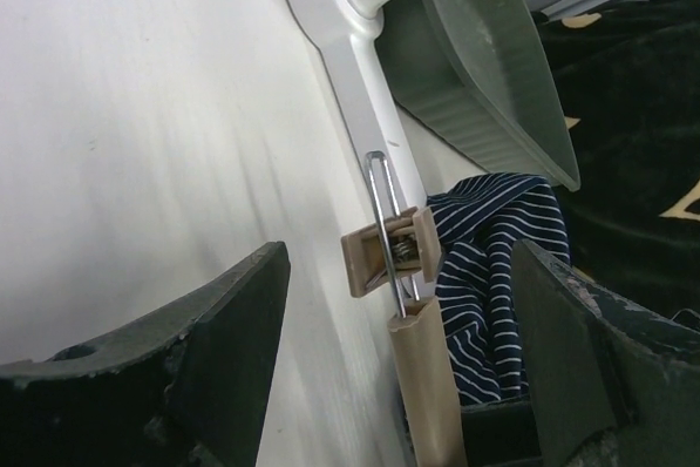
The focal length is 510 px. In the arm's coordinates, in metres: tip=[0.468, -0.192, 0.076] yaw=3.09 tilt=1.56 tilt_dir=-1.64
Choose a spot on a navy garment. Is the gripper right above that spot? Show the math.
Navy garment: pixel (500, 209)
Going straight down, the gripper lands at: (389, 254)
Offset right in the picture ~ 0.118 m
Offset up in the picture ~ 0.089 m
Picture right, in the arm's axes = (cos(yaw), sin(yaw)) = (cos(3.09), sin(3.09)) = (-0.999, 0.052)
Picture up, in the arm's axes = (-sin(yaw), cos(yaw)) = (-0.052, -0.999)
Move = offset right * picture right + offset up * picture up = 0.118 * (-0.999, 0.052) + 0.089 * (-0.052, -0.999) = (-0.123, -0.083) m
Target = tip + move = (0.468, -0.192) + (-0.123, -0.083) = (0.345, -0.275) m
Distance to move = sqrt((-0.123)**2 + (-0.083)**2) = 0.148 m
Lined up (within 0.02 m)? 0.148 >= 0.02, so no
